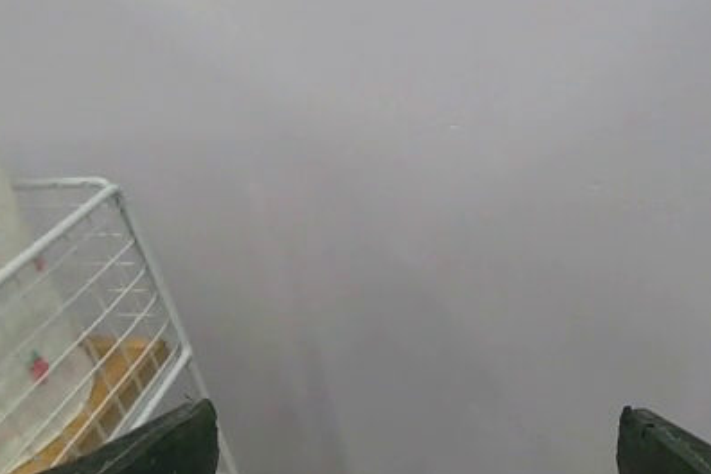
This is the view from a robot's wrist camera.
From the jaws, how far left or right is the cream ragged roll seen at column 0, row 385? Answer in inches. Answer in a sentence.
The left/right gap between the gripper fingers and the cream ragged roll seen at column 0, row 385 measures 5.2 in to the left.
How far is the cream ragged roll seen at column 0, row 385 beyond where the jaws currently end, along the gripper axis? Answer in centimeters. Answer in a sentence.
Moving straight along its axis, the tool tip reaches the level of the cream ragged roll seen at column 0, row 385 after 4.9 cm.
